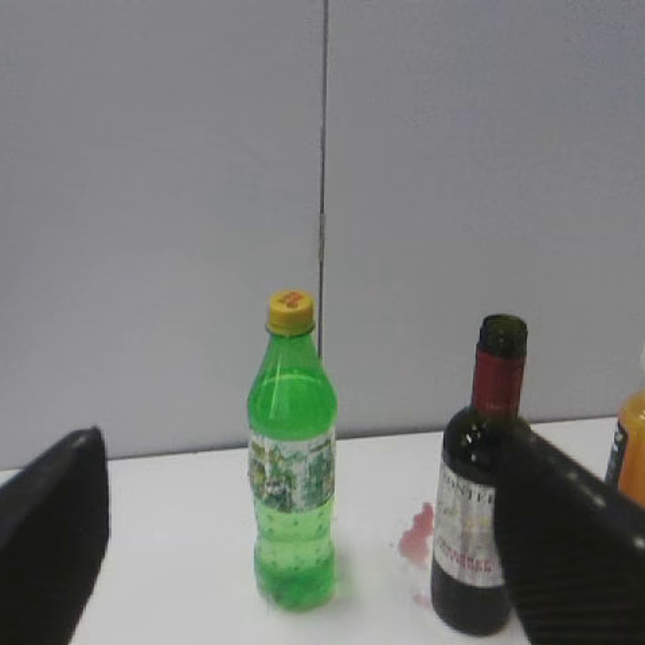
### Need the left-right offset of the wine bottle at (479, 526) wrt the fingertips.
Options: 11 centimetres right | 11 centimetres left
11 centimetres right

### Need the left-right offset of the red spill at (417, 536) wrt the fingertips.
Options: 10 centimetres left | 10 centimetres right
10 centimetres right

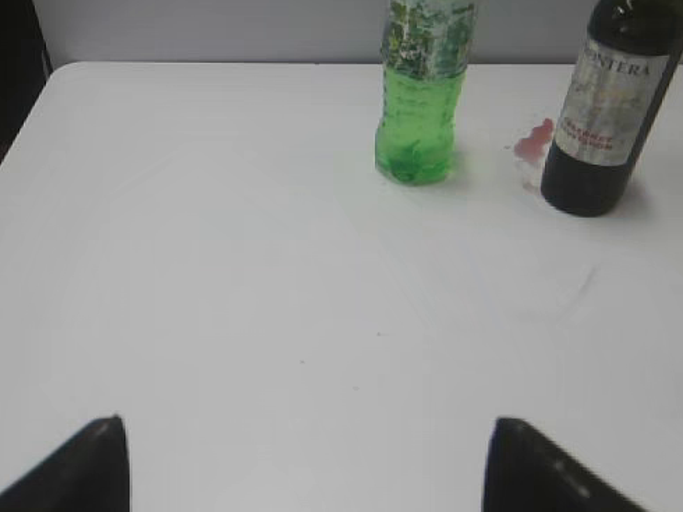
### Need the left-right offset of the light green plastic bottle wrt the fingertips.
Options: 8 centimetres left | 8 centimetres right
8 centimetres right

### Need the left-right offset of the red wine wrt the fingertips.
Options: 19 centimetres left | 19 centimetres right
19 centimetres right

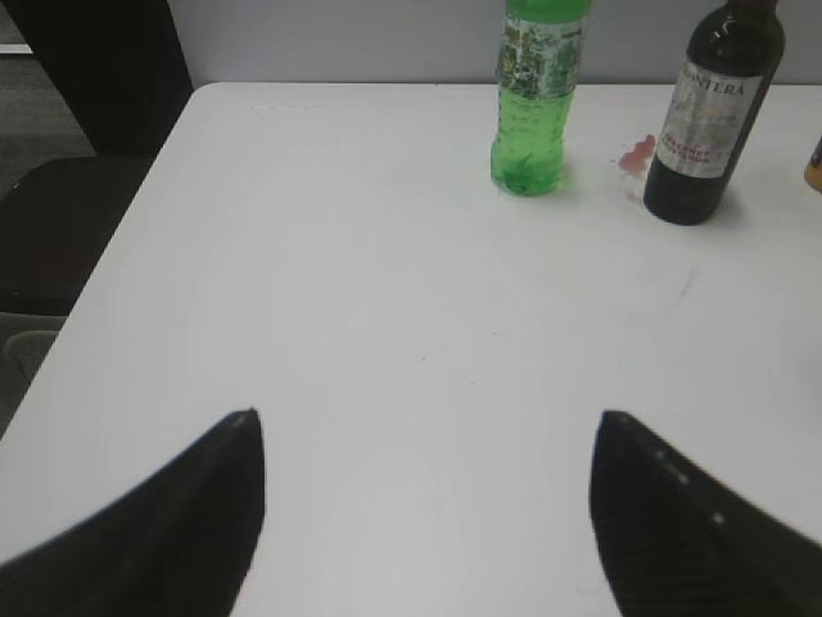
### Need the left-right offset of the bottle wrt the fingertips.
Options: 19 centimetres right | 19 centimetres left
19 centimetres right

